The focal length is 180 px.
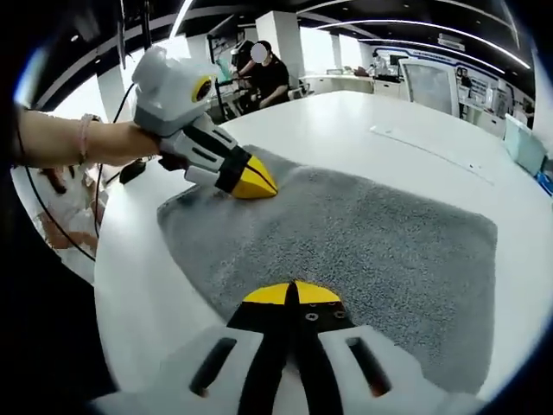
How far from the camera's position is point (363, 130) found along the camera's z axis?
1.118 ft

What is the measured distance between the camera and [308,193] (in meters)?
0.197

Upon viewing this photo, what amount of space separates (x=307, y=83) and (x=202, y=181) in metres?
3.290

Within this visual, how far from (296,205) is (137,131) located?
0.601 feet

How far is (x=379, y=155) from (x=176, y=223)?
30.3 centimetres

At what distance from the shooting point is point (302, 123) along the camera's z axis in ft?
1.373

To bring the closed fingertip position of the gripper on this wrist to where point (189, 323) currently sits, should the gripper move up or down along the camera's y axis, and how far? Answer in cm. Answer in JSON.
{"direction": "down", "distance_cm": 4.1}

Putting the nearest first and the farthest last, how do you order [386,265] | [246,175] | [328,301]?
[328,301], [386,265], [246,175]

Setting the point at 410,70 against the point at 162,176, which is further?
the point at 410,70

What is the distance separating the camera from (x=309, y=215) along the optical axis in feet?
0.559

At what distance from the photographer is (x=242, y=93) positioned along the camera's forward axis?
1.815m

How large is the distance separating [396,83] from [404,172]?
244.4 centimetres

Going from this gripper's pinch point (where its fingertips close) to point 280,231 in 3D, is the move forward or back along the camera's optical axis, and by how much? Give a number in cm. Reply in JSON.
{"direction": "forward", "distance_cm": 2.9}

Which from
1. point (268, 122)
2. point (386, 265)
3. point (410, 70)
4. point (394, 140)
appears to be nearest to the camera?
point (386, 265)

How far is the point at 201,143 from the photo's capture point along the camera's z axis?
17.7 cm

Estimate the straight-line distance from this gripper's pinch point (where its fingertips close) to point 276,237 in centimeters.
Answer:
4.0

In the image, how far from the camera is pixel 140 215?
224mm

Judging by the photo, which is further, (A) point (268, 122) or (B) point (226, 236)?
(A) point (268, 122)

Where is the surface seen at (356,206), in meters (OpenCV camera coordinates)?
(0.069, 0.005, 0.172)

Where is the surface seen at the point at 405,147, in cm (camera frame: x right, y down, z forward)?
(21.5, -9.7, 27.1)

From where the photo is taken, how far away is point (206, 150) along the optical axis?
0.529 feet

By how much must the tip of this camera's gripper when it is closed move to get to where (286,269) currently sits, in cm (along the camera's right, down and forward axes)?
(-1.2, -0.5, 0.1)

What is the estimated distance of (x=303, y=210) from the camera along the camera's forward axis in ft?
0.577

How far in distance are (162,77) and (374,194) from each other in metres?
0.228

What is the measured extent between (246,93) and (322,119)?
1863 mm

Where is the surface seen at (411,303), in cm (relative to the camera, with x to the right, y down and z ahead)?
(8.7, 7.1, 9.0)

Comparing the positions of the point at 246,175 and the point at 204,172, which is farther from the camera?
the point at 246,175
